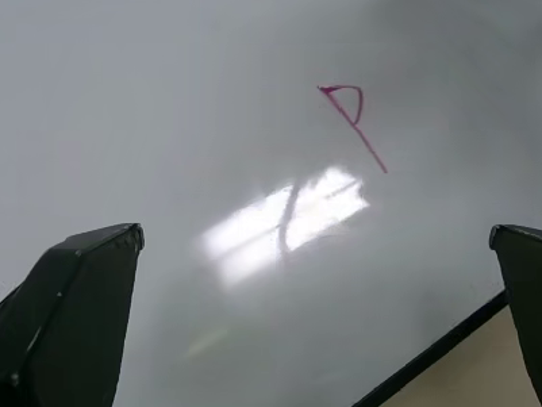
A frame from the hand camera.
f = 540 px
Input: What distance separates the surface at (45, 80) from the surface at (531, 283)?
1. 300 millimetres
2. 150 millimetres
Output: 2
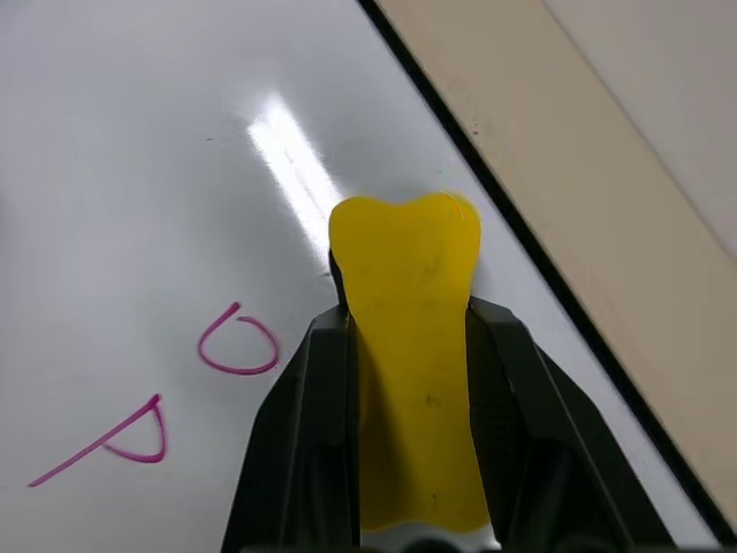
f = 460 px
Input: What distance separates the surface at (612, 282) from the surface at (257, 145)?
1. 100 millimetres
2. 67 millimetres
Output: 1
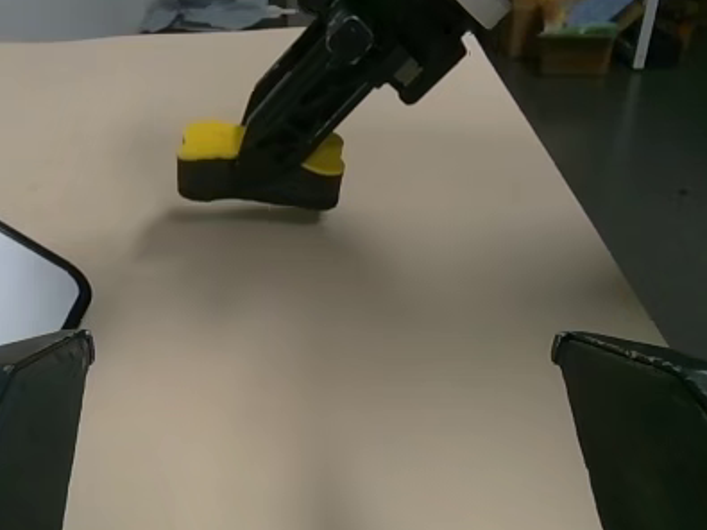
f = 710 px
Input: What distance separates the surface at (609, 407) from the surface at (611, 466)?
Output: 7 millimetres.
